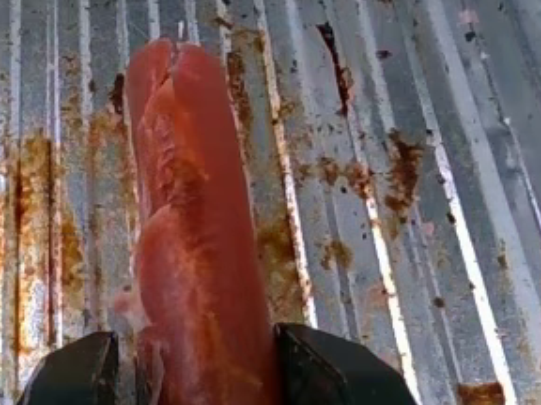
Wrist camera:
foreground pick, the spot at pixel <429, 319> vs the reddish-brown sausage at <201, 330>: reddish-brown sausage at <201, 330>
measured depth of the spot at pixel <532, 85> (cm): 13.9
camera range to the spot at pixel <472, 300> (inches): 4.7
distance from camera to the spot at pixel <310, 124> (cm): 13.3
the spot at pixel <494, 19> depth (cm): 14.6
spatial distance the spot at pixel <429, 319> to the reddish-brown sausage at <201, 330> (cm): 4.5
